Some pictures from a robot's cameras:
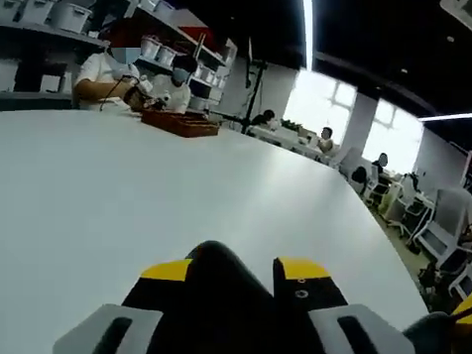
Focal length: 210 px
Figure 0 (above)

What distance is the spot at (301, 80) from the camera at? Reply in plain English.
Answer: Somewhere near 488.7 centimetres.
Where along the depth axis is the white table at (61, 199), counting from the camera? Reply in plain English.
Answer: About 19.8 centimetres.
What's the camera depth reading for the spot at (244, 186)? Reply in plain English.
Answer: Around 47.0 centimetres.
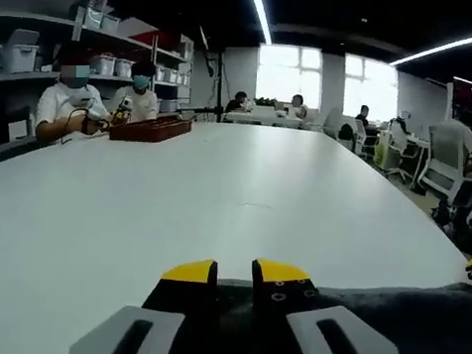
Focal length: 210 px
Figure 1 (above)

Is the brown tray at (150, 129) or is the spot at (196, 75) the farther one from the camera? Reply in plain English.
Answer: The spot at (196, 75) lies farther out.
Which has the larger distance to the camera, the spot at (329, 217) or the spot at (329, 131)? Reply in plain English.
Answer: Farther: the spot at (329, 131)
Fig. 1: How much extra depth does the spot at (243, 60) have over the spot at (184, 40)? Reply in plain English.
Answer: By about 99.9 centimetres.
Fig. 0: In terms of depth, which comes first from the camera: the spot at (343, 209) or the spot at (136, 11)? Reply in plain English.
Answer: The spot at (343, 209) is in front.
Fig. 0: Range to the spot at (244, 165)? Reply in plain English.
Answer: Roughly 65.8 centimetres from the viewpoint.
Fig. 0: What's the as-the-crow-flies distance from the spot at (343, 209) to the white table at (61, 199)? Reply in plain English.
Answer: My estimate is 62.2 centimetres.
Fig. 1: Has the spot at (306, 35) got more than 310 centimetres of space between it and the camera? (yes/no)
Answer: yes
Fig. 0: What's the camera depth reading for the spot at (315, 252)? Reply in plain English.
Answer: Somewhere near 28.7 centimetres.
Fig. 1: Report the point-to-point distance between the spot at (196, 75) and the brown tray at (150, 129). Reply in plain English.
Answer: Around 474.0 centimetres, point to point.
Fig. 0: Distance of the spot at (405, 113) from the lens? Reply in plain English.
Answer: Around 420.6 centimetres.
